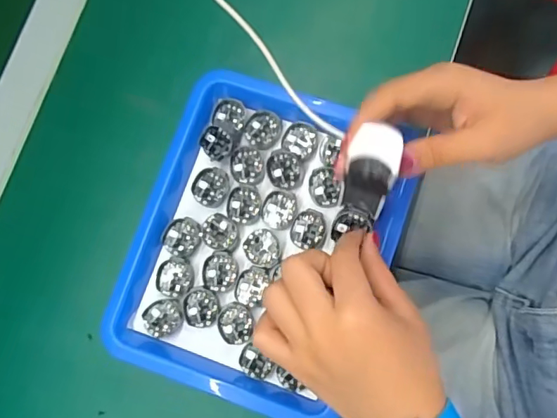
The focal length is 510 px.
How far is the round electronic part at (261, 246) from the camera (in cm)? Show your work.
Edge pixels: (262, 228), (263, 267)
True span ≈ 2.8 cm
Apparent span = √((263 - 262)² + (267 - 228)²) = 39 px
Depth = focal length · true span / apparent span = 510 · 2.8 / 39 = 36.6 cm
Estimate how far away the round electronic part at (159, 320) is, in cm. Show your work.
Edge pixels: (142, 318), (183, 318)
True span ≈ 3.0 cm
Apparent span = 183 - 142 = 41 px
Depth = focal length · true span / apparent span = 510 · 3.0 / 41 = 37.3 cm
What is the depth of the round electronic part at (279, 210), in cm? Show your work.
Edge pixels: (279, 190), (279, 230)
True span ≈ 2.9 cm
Apparent span = 230 - 190 = 40 px
Depth = focal length · true span / apparent span = 510 · 2.9 / 40 = 37.0 cm
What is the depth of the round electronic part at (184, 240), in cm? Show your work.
Edge pixels: (184, 217), (184, 258)
True span ≈ 2.9 cm
Apparent span = 258 - 217 = 41 px
Depth = focal length · true span / apparent span = 510 · 2.9 / 41 = 36.1 cm
